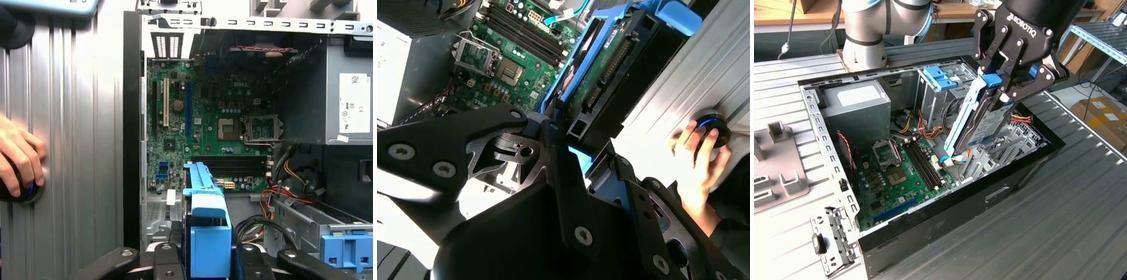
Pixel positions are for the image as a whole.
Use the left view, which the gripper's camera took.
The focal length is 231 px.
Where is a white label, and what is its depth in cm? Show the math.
Pixel: (354, 104)
Edges: (354, 133), (355, 73)
Span in pixels = √((355 − 354)² + (133 − 73)²) = 60 px
True span ≈ 7.8 cm
Distance from the camera = focal length × true span ÷ span in pixels = 231 × 7.8 ÷ 60 = 30.0 cm
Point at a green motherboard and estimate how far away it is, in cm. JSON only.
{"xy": [221, 122], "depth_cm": 42.9}
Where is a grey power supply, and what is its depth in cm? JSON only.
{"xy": [312, 99], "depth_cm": 32.8}
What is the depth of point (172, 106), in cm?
42.3
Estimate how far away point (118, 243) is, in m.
0.44
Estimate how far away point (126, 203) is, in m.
0.27
